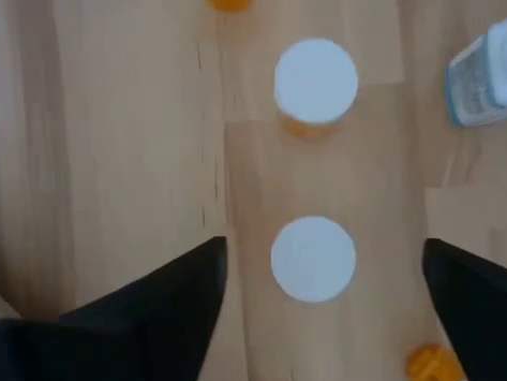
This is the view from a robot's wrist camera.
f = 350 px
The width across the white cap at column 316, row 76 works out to 1.7 inches.
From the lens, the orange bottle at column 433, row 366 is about 9.2 inches away.
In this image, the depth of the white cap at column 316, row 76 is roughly 7.2 inches.
